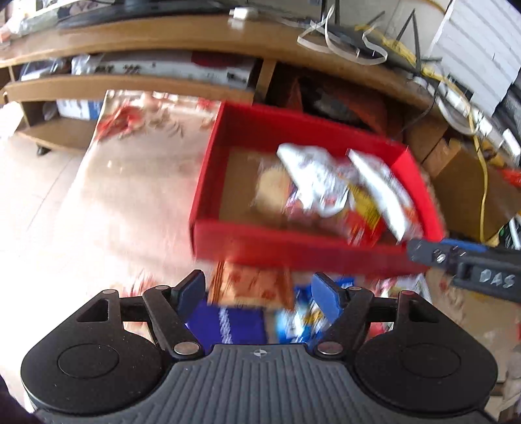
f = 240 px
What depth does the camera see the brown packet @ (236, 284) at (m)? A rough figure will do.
Approximately 0.21 metres.
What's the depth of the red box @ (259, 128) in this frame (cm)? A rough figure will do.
31 centimetres from the camera.
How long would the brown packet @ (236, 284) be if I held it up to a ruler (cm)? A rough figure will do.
I make the brown packet @ (236, 284) about 8 centimetres.
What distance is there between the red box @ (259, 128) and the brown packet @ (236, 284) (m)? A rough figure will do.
I get 0.20 metres.
